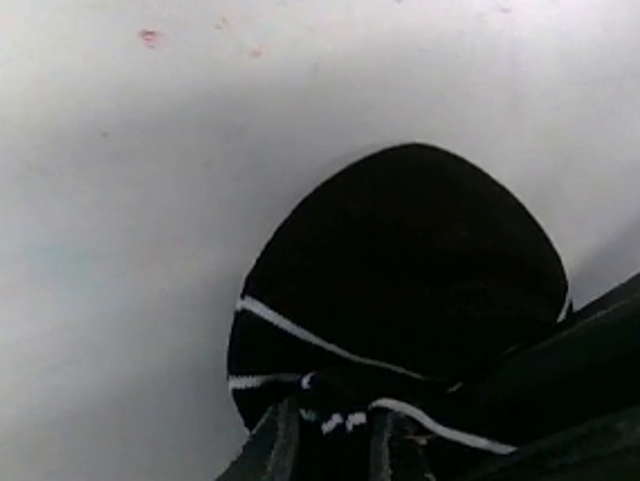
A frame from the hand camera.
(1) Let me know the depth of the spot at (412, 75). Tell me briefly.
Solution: Roughly 16 cm.
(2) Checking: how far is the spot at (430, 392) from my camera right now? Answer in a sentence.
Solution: Its depth is about 16 cm.
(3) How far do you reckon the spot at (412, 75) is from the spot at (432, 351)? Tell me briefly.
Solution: About 5 cm.
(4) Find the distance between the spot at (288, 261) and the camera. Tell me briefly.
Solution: About 15 cm from the camera.
